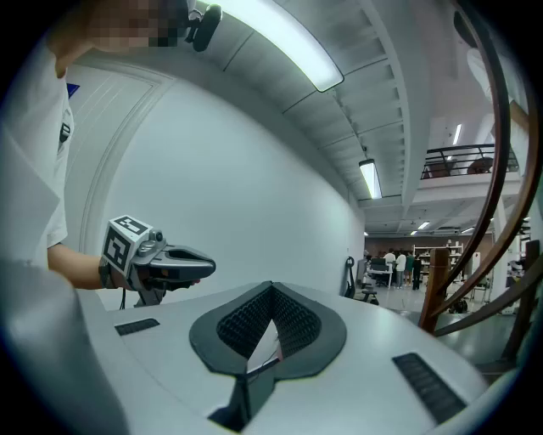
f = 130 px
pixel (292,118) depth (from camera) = 122.8 cm
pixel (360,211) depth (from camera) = 323.8 cm
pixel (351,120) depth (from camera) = 107.4 cm
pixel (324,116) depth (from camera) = 112.1 cm
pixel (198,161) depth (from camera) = 63.0 cm
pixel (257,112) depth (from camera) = 92.4 cm
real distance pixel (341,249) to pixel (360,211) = 195.6 cm
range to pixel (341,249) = 199.6 cm
